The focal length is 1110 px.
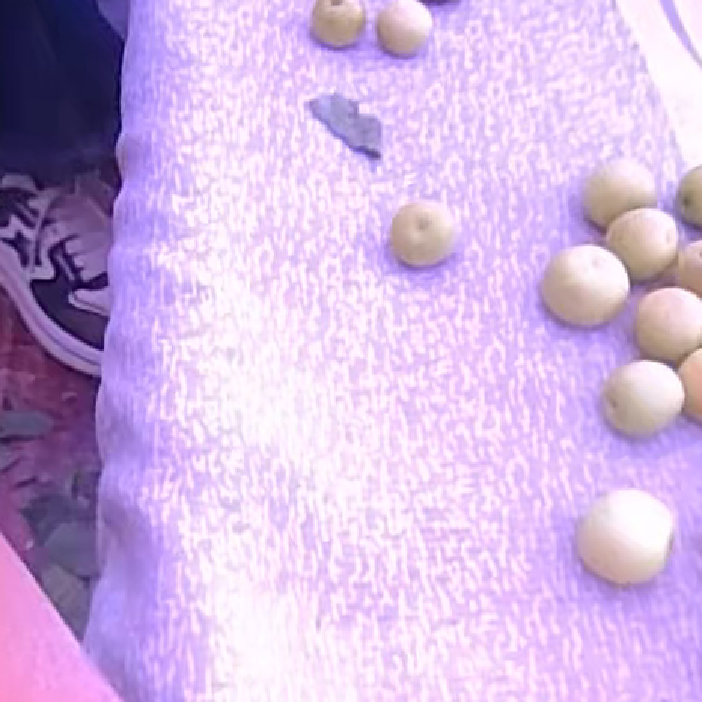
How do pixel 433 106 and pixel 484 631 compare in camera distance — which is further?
pixel 433 106

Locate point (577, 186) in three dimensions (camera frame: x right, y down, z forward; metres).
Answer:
(0.101, -0.074, 0.505)

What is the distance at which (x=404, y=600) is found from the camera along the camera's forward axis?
37.9cm

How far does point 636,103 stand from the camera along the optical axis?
55.4cm

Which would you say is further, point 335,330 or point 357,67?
point 357,67

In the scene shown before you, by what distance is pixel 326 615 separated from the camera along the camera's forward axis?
14.61 inches

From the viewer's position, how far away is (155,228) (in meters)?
0.44

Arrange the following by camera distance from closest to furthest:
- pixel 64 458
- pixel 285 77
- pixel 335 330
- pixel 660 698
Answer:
pixel 660 698
pixel 335 330
pixel 285 77
pixel 64 458

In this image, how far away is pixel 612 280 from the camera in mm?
455

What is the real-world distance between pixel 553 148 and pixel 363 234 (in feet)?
0.35

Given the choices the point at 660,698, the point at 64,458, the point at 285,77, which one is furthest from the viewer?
the point at 64,458

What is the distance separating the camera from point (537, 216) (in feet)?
1.63

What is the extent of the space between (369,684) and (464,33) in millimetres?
353

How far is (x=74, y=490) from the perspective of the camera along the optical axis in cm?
75.4

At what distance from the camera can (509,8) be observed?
60.3 centimetres

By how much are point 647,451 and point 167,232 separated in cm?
20.3

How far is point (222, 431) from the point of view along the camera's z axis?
0.38m

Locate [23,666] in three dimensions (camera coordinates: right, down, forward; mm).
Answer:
(-74, 71, 246)

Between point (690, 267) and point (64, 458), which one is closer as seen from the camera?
point (690, 267)

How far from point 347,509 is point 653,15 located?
35.4cm

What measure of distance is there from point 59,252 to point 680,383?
0.51 m

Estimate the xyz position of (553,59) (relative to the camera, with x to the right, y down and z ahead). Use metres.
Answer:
(0.102, -0.148, 0.570)

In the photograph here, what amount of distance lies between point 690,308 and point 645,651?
13.7 centimetres
